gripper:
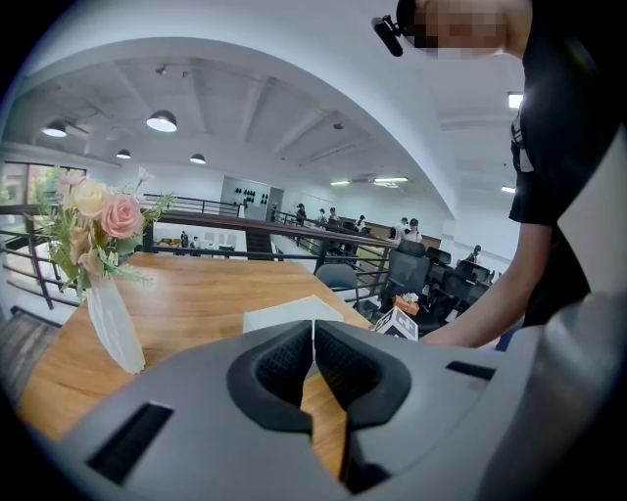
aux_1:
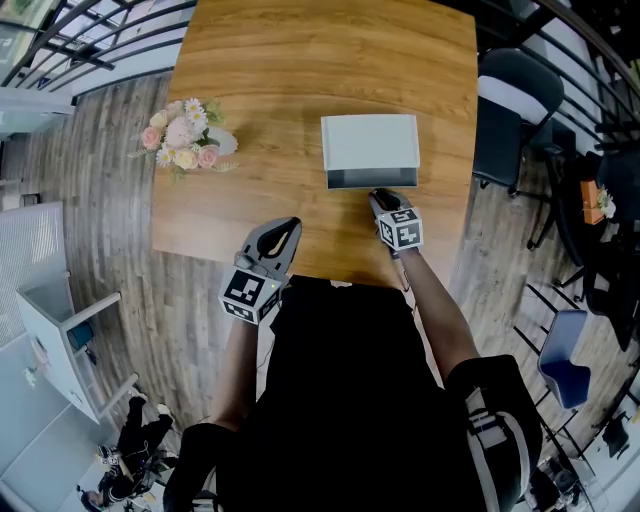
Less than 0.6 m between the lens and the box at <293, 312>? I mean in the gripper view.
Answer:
yes
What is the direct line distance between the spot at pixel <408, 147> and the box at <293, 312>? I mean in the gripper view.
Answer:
2.28 m
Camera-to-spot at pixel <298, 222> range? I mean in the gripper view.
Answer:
5.50 m
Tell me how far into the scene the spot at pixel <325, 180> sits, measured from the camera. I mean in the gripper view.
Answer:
6.29 m
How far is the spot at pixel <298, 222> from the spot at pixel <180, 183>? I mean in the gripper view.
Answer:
5.10 m
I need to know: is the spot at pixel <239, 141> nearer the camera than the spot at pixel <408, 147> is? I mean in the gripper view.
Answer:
no
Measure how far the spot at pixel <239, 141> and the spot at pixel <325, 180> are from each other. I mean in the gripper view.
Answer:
4.00 m
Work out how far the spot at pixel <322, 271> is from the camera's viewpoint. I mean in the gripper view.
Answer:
1.04 m
